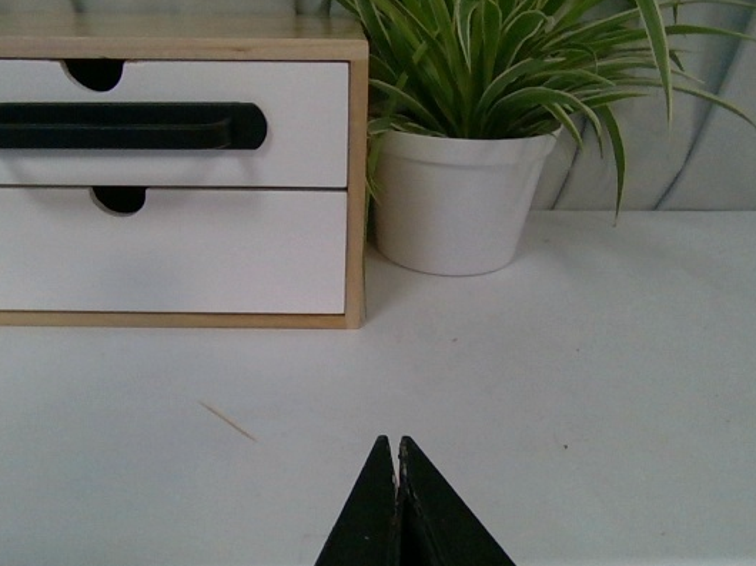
Alignment to the leafy green plant, two components please: lateral and vertical.
=> 10.9 centimetres to the right, then 2.7 centimetres up
How much lateral travel brings the tool tip in line with the plant pot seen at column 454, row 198?
=> 9.4 centimetres to the right
